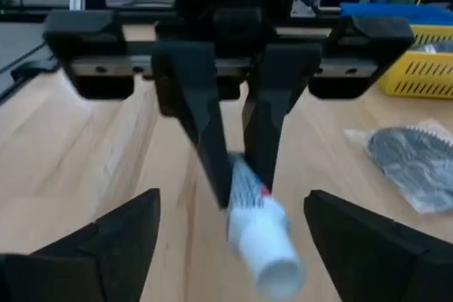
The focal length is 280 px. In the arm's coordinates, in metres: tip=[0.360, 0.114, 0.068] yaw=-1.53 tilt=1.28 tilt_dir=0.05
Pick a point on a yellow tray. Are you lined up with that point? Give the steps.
Yellow tray: at (426, 75)
Going straight down, the gripper lands at: (231, 199)
Gap right in the image ≈ 0.227 m
Gap up in the image ≈ 0.212 m
Image right, in the arm's axes = (cos(yaw), sin(yaw)) = (cos(-1.53), sin(-1.53)) = (0.041, -0.999)
Image up, in the arm's axes = (-sin(yaw), cos(yaw)) = (0.999, 0.041)
Move = gap right * image right + gap up * image up = 0.227 * (0.041, -0.999) + 0.212 * (0.999, 0.041) = (0.221, -0.218) m
New position = tip + move = (0.360, 0.114) + (0.221, -0.218) = (0.581, -0.104) m
Length of the move = sqrt(0.221^2 + (-0.218)^2) = 0.310 m
Lined up (within 0.02 m)? 0.310 >= 0.02, so no
